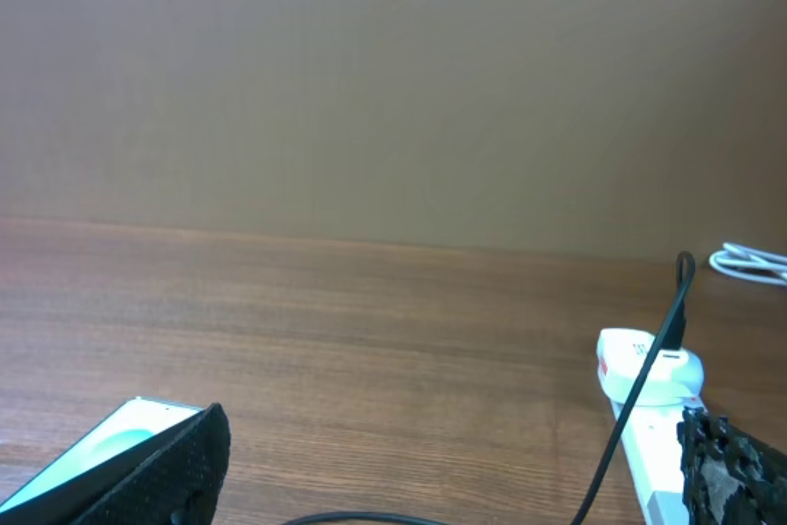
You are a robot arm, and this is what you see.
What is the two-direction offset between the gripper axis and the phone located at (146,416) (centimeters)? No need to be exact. left by 22 cm, then down by 17 cm
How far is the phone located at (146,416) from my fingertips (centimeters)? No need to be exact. 33 cm
